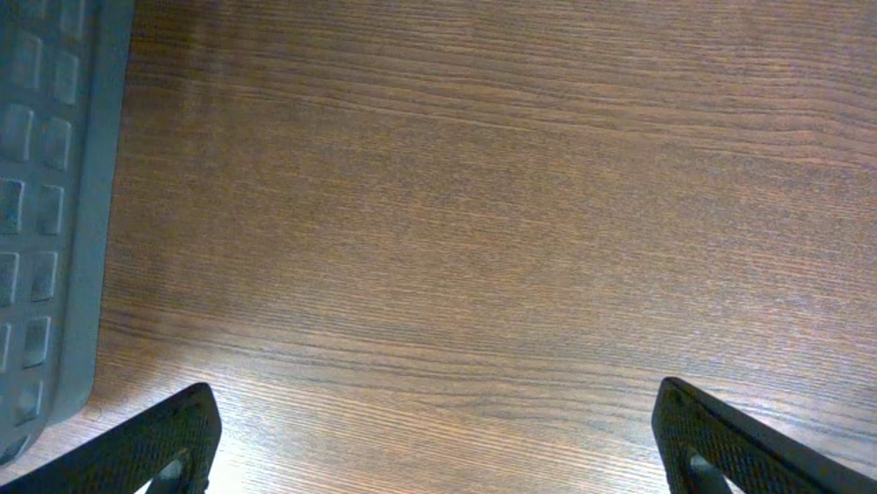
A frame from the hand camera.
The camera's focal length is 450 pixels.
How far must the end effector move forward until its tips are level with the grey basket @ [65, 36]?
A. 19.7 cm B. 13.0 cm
A. 19.7 cm
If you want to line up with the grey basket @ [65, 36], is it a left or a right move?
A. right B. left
B. left
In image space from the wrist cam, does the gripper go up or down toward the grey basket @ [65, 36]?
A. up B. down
A. up
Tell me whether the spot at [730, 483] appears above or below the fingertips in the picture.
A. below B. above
A. below
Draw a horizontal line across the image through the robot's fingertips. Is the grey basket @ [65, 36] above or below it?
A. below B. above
B. above
